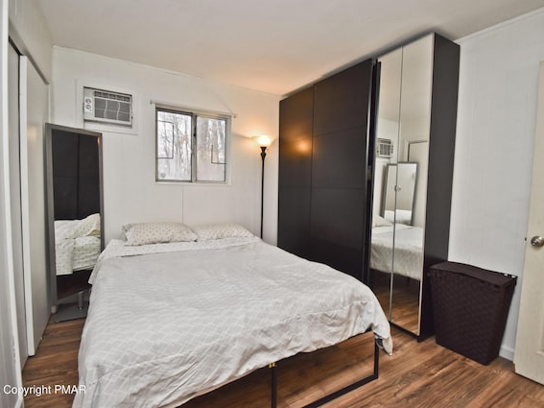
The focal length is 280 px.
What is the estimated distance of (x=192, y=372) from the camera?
1305 mm

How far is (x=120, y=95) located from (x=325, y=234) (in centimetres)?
274

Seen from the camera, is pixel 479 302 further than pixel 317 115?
No

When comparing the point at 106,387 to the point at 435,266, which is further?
the point at 435,266

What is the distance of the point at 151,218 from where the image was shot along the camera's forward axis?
10.7 feet

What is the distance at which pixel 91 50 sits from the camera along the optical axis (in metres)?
2.83

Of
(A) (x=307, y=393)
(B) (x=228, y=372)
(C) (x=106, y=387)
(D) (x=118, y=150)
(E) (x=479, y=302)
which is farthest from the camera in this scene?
(D) (x=118, y=150)

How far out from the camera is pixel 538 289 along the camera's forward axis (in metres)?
1.90

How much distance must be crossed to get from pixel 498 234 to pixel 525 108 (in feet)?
3.20

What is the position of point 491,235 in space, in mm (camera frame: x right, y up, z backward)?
(1790, -258, -2278)

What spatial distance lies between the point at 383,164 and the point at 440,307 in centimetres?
132

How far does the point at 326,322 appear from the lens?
173cm

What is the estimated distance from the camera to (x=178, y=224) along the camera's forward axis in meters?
3.18

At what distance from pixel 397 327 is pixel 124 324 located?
2.35 metres

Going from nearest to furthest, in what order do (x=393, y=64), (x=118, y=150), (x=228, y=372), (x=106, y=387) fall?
(x=106, y=387) → (x=228, y=372) → (x=393, y=64) → (x=118, y=150)

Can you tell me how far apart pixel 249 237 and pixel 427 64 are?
2.40m

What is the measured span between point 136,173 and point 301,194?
196 cm

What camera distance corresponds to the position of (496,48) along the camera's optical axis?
7.29 feet

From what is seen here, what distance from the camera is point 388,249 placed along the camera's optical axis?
103 inches

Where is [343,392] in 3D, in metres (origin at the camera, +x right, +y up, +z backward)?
(0.45, -1.19, -1.76)

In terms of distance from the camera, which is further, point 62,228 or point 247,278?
point 62,228

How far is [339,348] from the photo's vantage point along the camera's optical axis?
7.46 ft

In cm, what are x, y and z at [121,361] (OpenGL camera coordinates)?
(-63, -66, -117)
